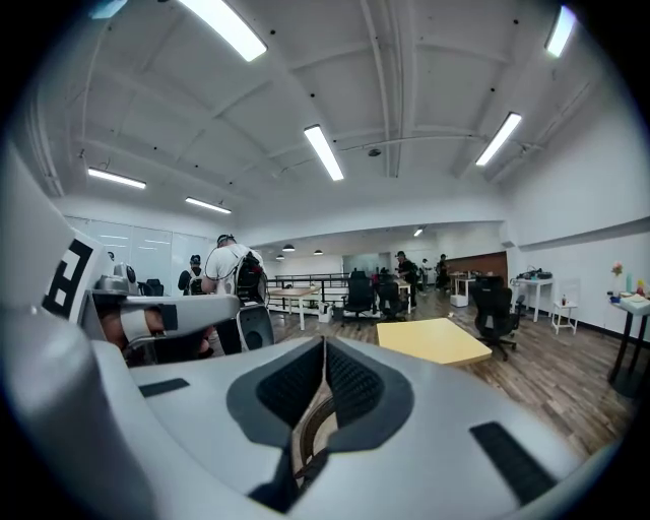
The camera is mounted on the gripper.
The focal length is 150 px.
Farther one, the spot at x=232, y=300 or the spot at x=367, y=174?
the spot at x=367, y=174
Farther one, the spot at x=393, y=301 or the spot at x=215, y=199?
the spot at x=215, y=199
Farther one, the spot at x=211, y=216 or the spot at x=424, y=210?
the spot at x=211, y=216
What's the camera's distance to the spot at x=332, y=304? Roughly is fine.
3.8 meters
